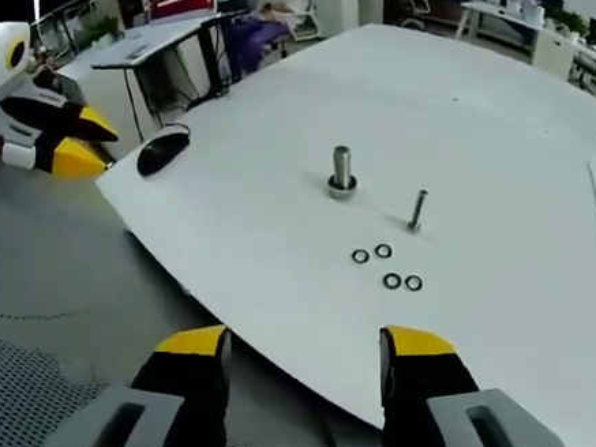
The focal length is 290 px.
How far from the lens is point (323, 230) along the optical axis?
0.336 metres

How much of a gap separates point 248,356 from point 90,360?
8.23 inches

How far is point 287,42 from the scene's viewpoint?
6.544 ft

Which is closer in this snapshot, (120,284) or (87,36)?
(120,284)

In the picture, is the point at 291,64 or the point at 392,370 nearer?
the point at 392,370

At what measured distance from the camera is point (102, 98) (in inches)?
62.24

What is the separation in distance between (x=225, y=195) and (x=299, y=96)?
0.304 metres

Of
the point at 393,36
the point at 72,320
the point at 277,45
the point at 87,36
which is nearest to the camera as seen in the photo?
the point at 72,320

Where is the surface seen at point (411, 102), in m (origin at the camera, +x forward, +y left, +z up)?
(0.509, -0.227, 0.237)

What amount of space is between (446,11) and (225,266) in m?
5.497

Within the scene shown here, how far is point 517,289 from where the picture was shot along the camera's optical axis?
0.816 ft

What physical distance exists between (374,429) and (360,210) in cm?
24.7

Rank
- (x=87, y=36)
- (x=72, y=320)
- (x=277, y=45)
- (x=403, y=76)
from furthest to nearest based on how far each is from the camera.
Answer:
1. (x=87, y=36)
2. (x=277, y=45)
3. (x=403, y=76)
4. (x=72, y=320)

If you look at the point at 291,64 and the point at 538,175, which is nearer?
the point at 538,175

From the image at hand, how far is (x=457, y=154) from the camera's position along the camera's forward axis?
1.301 feet

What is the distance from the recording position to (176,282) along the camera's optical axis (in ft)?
1.052

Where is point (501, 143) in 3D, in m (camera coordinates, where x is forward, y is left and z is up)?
(0.407, -0.361, 0.135)

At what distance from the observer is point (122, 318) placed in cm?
29.0

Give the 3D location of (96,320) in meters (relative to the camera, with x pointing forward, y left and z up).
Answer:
(0.290, 0.257, -0.130)

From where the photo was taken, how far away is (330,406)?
216mm

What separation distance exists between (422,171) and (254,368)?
1.089 ft

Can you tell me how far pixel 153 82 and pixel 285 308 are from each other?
8.584ft

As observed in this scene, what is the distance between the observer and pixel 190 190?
41.1 centimetres
